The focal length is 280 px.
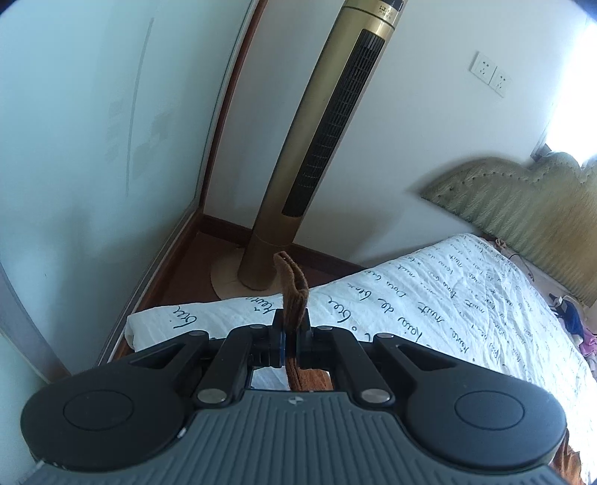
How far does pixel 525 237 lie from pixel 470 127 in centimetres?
58.4

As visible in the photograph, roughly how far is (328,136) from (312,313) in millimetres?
464

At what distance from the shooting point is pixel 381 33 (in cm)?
44.1

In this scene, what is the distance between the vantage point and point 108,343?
0.49m

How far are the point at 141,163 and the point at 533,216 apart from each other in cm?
134.6

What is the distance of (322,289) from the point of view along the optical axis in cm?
31.2

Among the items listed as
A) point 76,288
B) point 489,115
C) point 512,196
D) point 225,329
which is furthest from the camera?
point 512,196

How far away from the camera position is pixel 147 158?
445 millimetres

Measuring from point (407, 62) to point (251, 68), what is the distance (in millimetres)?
464

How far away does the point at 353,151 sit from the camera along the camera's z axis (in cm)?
84.1

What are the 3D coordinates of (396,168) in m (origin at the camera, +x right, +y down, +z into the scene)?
(0.343, -0.276, 0.863)

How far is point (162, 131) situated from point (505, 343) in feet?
2.42

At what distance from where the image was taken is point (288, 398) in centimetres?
6.0

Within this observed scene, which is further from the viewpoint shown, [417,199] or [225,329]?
[417,199]

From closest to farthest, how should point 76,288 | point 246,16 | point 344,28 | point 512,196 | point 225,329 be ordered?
1. point 225,329
2. point 76,288
3. point 344,28
4. point 246,16
5. point 512,196

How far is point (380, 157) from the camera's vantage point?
0.85 meters

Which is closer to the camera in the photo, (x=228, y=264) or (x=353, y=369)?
(x=353, y=369)

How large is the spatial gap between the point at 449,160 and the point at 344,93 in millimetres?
516

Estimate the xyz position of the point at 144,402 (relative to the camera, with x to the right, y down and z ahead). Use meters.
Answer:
(-0.036, 0.036, 0.052)

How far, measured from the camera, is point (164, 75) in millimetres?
353

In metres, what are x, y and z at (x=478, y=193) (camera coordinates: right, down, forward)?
(0.660, -0.207, 0.827)

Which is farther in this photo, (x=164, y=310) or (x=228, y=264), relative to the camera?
(x=228, y=264)

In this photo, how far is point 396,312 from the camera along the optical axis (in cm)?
31.6
